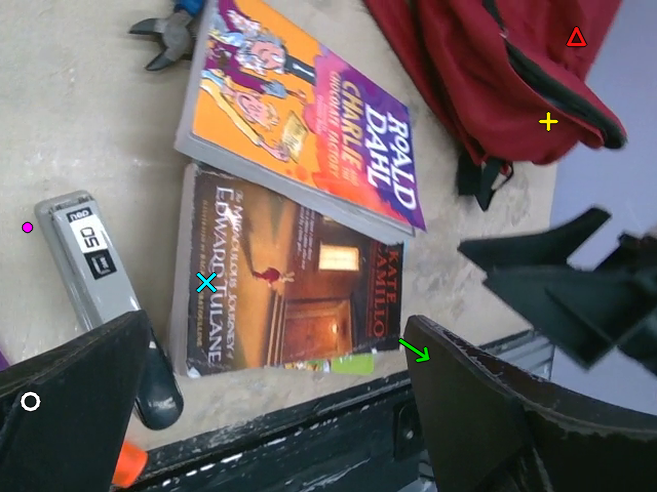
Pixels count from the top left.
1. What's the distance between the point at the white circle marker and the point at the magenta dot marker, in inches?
Approximately 8.4 in.
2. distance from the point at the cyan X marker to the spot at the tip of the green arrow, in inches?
Approximately 6.9 in.
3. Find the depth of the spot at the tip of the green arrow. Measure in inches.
Approximately 4.9 in.
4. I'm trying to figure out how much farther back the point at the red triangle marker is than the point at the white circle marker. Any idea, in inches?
Approximately 18.6 in.
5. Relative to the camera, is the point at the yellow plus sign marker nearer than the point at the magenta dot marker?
No.
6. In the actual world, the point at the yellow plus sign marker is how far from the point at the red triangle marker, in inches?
Approximately 8.0 in.
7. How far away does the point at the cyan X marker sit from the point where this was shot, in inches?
Approximately 10.5 in.
